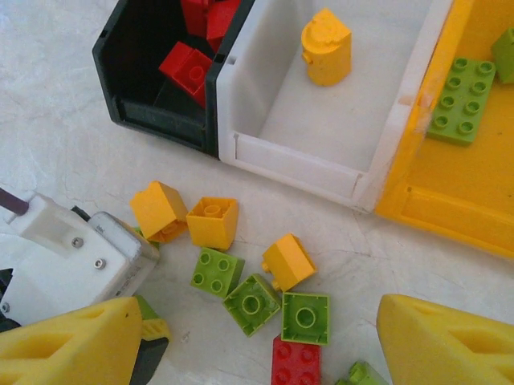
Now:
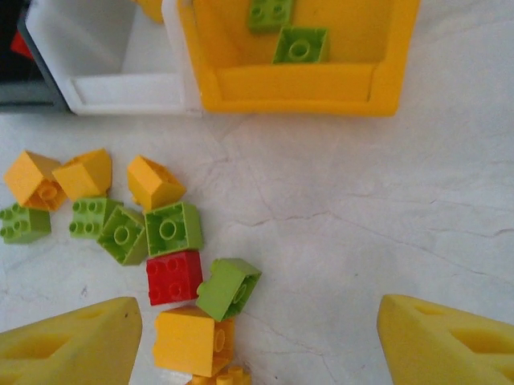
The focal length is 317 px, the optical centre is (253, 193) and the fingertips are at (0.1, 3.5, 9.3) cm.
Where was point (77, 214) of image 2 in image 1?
[204, 266]
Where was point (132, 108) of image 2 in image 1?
[287, 180]
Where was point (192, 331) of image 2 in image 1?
out of view
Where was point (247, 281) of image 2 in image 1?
out of view
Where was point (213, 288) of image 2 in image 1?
out of view
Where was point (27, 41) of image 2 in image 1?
[208, 89]
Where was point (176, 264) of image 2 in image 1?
[309, 356]
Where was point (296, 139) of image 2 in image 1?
[451, 260]
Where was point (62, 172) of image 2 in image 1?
[197, 218]
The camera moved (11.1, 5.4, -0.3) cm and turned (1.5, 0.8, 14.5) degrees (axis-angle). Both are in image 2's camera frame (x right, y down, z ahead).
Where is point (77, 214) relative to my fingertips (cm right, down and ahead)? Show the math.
In image 1: (204, 266)
Lens distortion: small
Without the rotation = (204, 266) rotated by (-1.5, -0.8, -14.5) degrees = (220, 285)
Disparity in x = 220 - 77 = 143 px
Pixels from centre = 220 - 253 = -33 px
Depth = (focal length * move right - pixels from centre * move ahead) / disparity = (317 * 11.1 - (-33) * (-0.3)) / 143 = (3518.7 - 9.9) / 143 = 3508.8 / 143 = 24.5 cm
Right of the camera = (x - centre x) * depth / focal length = (77 - 253) * 24.5 / 317 = -13.6 cm
Down from the camera = (y - centre y) * depth / focal length = (214 - 193) * 24.5 / 317 = 1.6 cm
From the fingertips = (right, down, depth) - fingertips = (-13.6, 1.6, 24.5) - (0.1, 3.5, 9.3) = (-13.7, -1.9, 15.2) cm
Is that point where the fingertips would close? no
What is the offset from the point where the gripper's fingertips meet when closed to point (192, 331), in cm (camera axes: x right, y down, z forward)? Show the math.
In image 1: out of view, so can't triangulate
Depth by eye ≈ 18.5 cm
Right of the camera = (x - centre x) * depth / focal length = (192 - 253) * 18.5 / 317 = -3.6 cm
Down from the camera = (y - centre y) * depth / focal length = (331 - 193) * 18.5 / 317 = 8.1 cm
From the fingertips = (right, down, depth) - fingertips = (-3.6, 8.1, 18.5) - (0.1, 3.5, 9.3) = (-3.7, 4.6, 9.2) cm
Is that point where the fingertips would close? no
